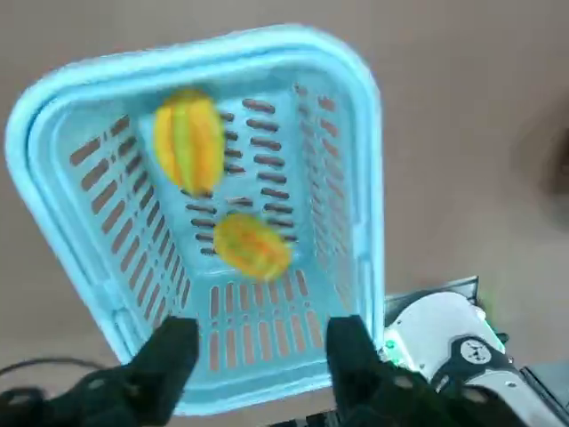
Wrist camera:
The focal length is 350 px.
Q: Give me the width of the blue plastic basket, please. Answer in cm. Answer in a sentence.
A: Edge to edge, the blue plastic basket spans 23.8 centimeters.
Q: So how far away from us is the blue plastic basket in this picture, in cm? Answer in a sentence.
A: The image puts the blue plastic basket at a depth of 22.7 centimeters.
